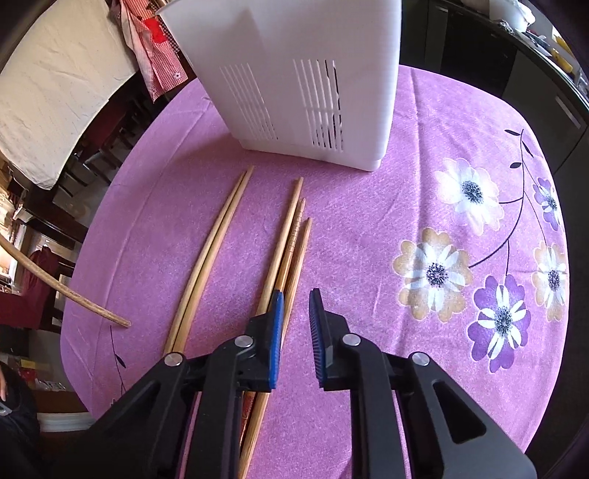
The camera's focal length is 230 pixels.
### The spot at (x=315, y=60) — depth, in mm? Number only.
88

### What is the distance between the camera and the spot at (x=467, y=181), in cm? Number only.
14.6

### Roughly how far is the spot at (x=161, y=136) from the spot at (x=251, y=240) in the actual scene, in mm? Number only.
238

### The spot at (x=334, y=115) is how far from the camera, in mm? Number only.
124

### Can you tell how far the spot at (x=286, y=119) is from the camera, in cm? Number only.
14.3

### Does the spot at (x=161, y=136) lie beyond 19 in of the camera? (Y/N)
N

